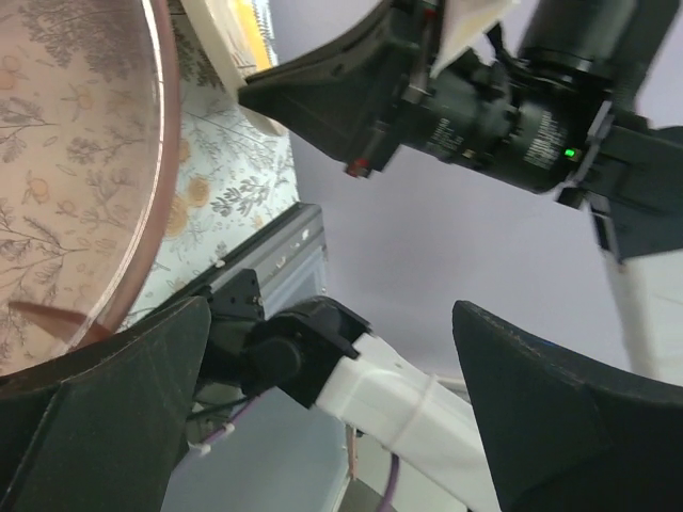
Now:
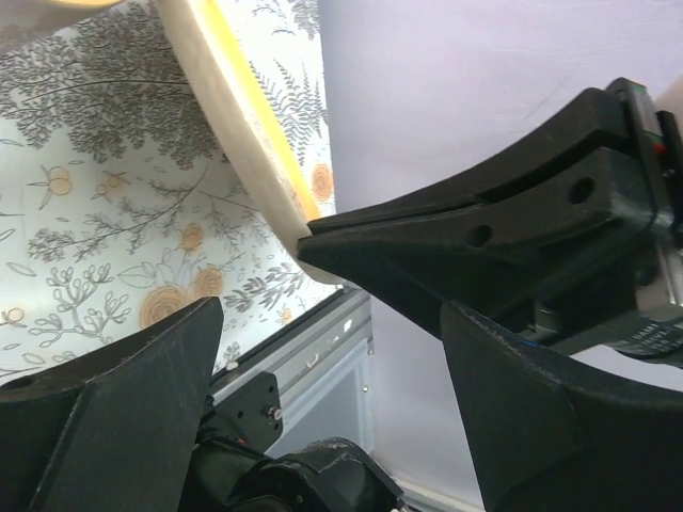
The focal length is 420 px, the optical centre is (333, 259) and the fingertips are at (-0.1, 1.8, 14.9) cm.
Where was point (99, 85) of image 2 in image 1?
[101, 14]
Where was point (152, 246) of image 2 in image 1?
[154, 156]
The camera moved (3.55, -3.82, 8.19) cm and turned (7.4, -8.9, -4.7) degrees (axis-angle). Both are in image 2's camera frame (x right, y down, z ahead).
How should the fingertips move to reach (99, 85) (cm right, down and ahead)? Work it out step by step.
In image 1: (101, 14)
Lens distortion: small
With the camera's turn undone = (101, 14) rotated by (-7.4, 8.9, 4.7) degrees = (207, 81)
Parallax in x = 207 − 99 = 108 px
Pixels from centre = 207 − 333 = -126 px
Depth = (focal length × move right − pixels from centre × move ahead) ÷ parallax = (420 × 3.55 − (-126) × 8.19) ÷ 108 = (1491 − (-1031.94)) ÷ 108 = 2522.94 ÷ 108 = 23.4 cm
Right of the camera ≈ -13.2 cm
Down from the camera ≈ -9.8 cm
From the fingertips = (right, down, depth) − fingertips = (-13.2, -9.8, 23.4) − (-0.1, 1.8, 14.9) = (-13.1, -11.6, 8.5) cm
Between the fingers? no
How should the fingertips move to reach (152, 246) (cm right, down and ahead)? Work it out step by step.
In image 1: (154, 156)
Lens distortion: small
With the camera's turn undone = (154, 156) rotated by (-7.4, 8.9, 4.7) degrees = (236, 205)
Parallax in x = 236 − 152 = 84 px
Pixels from centre = 236 − 333 = -97 px
Depth = (focal length × move right − pixels from centre × move ahead) ÷ parallax = (420 × 3.55 − (-97) × 8.19) ÷ 84 = (1491 − (-794.43)) ÷ 84 = 2285.43 ÷ 84 = 27.2 cm
Right of the camera = (x − centre x) × depth ÷ focal length = (152 − 333) × 27.2 ÷ 420 = -11.7 cm
Down from the camera = (y − centre y) × depth ÷ focal length = (246 − 259) × 27.2 ÷ 420 = -0.8 cm
From the fingertips = (right, down, depth) − fingertips = (-11.7, -0.8, 27.2) − (-0.1, 1.8, 14.9) = (-11.6, -2.6, 12.3) cm
Between the fingers? no
